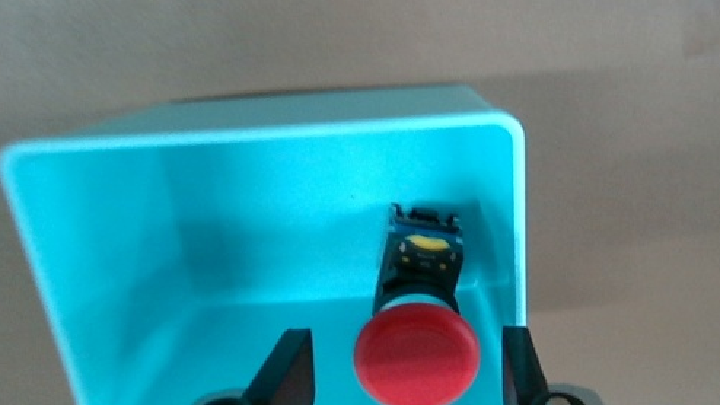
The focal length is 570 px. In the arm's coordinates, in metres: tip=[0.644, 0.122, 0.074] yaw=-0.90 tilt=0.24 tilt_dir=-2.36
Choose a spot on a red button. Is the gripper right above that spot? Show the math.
Red button: pixel (417, 351)
Where the gripper would land: (407, 352)
Error right in the picture ≈ 0.003 m
Error up in the picture ≈ 0.000 m
Picture right, in the arm's axes = (cos(yaw), sin(yaw)) = (cos(-0.90), sin(-0.90)) = (0.622, -0.783)
Picture up, in the arm's axes = (-sin(yaw), cos(yaw)) = (0.783, 0.622)
Move = error right × picture right + error up × picture up = 0.003 × (0.622, -0.783) + 0.000 × (0.783, 0.622) = (0.002, -0.002) m
Target = tip + move = (0.644, 0.122) + (0.002, -0.002) = (0.646, 0.120) m
Distance to move = √(0.002² + (-0.002)²) = 0.003 m
Lined up (within 0.02 m)? 0.003 < 0.02, so yes
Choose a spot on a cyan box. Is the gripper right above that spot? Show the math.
Cyan box: pixel (194, 230)
Where the gripper would land: (407, 352)
Error right in the picture ≈ -0.090 m
Error up in the picture ≈ 0.006 m
Picture right, in the arm's axes = (cos(yaw), sin(yaw)) = (cos(-0.90), sin(-0.90)) = (0.622, -0.783)
Picture up, in the arm's axes = (-sin(yaw), cos(yaw)) = (0.783, 0.622)
Move = error right × picture right + error up × picture up = -0.090 × (0.622, -0.783) + 0.006 × (0.783, 0.622) = (-0.051, 0.074) m
Target = tip + move = (0.644, 0.122) + (-0.051, 0.074) = (0.593, 0.196) m
Distance to move = √((-0.051)² + 0.074²) = 0.090 m
Lined up (within 0.02 m)? 0.090 ≥ 0.02, so no
